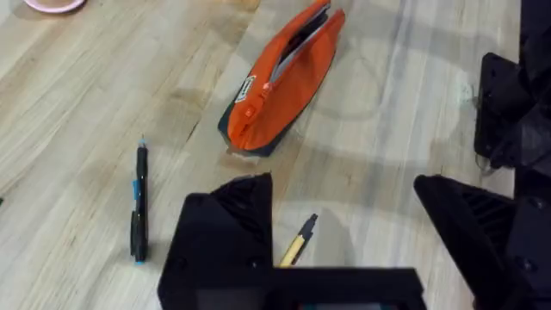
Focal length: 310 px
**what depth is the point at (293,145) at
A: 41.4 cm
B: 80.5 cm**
A

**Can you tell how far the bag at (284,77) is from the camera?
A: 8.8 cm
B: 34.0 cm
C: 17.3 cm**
B

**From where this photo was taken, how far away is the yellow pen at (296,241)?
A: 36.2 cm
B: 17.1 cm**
A

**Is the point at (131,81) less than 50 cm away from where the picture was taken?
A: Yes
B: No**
A

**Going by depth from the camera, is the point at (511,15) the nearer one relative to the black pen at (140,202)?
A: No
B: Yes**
A

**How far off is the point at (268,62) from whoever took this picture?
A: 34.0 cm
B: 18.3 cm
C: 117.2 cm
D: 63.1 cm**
A

